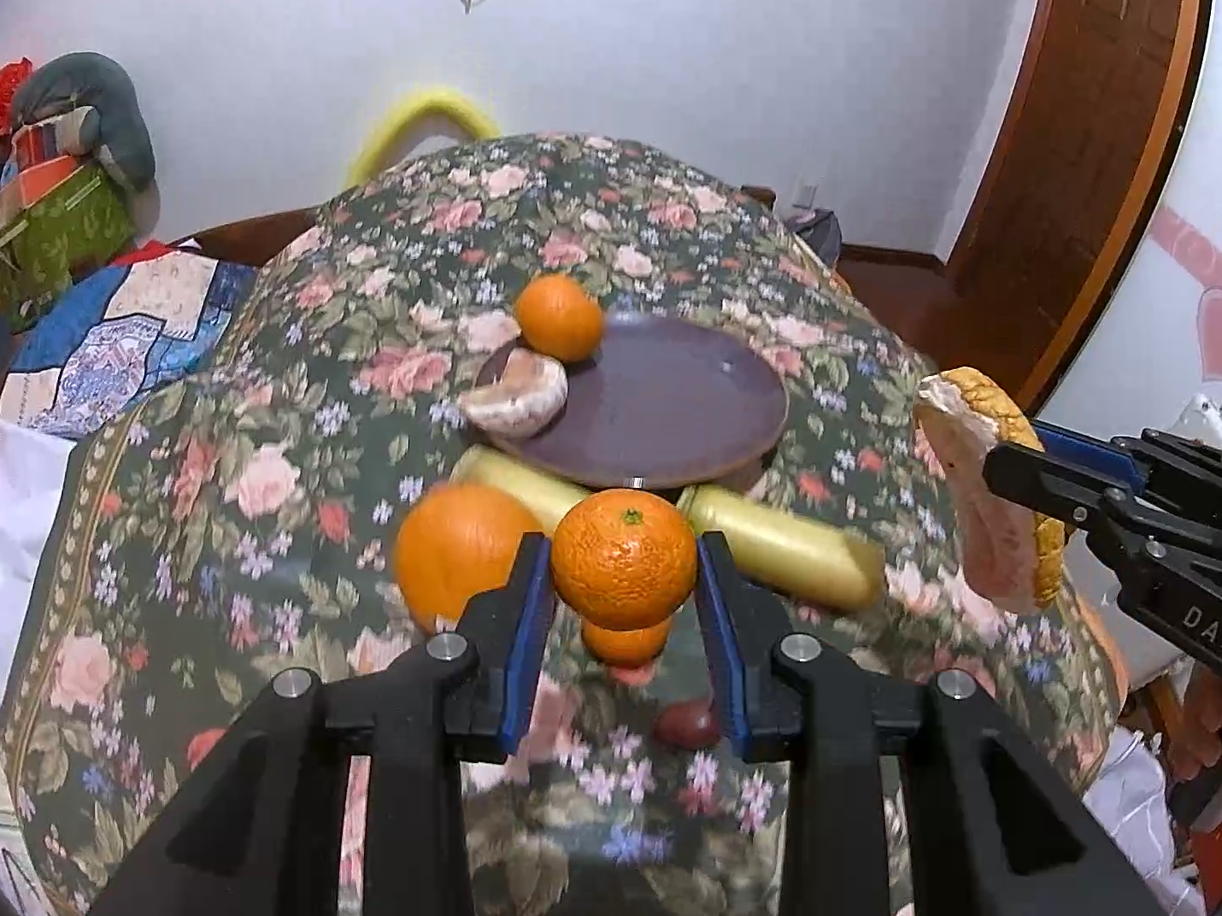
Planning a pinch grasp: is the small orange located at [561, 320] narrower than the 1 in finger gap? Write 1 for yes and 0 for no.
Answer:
0
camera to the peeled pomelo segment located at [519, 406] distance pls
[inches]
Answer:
The peeled pomelo segment located at [519, 406] sits 10.8 in from the camera.
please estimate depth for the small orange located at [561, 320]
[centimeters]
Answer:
The distance from the camera to the small orange located at [561, 320] is 33.3 cm.
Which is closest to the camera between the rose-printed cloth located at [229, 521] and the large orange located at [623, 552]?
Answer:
Looking at the rose-printed cloth located at [229, 521] and the large orange located at [623, 552], the camera sits closer to the large orange.
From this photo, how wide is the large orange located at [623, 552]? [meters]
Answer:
The width of the large orange located at [623, 552] is 0.031 m.
